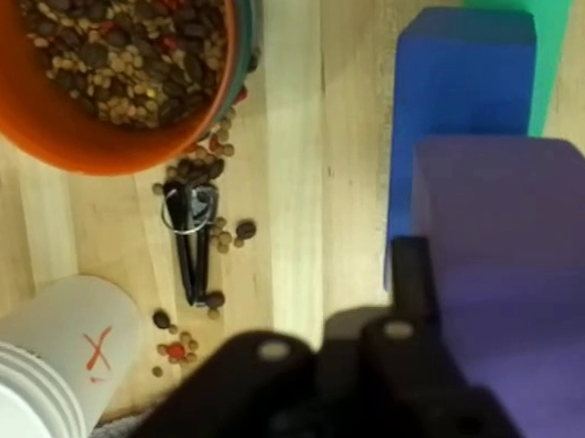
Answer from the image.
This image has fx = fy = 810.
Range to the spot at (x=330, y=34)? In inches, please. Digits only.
14.4
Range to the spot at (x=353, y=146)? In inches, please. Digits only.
15.0
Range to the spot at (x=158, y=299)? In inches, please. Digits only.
17.3
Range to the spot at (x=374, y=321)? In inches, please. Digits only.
5.0
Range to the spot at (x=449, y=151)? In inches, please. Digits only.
7.3
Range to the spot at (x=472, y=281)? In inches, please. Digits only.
5.0
